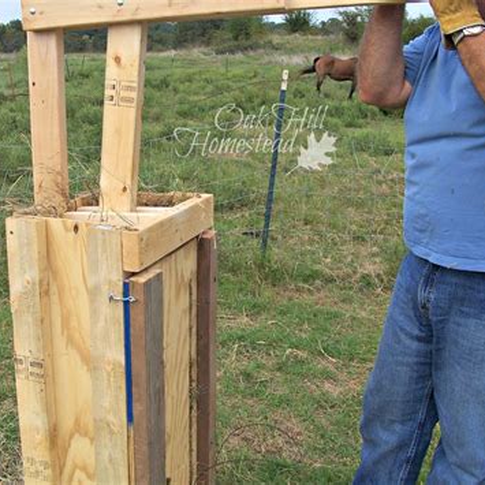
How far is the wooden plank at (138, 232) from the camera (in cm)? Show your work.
Endpoints: (64, 216), (213, 211)
True span ≈ 38.5 cm
Span in pixels = √((213 − 64)² + (216 − 211)²) = 149 px
Focal length ≈ 680 px
Distance = focal length × true span ÷ span in pixels = 680 × 38.5 ÷ 149 = 175.7 cm
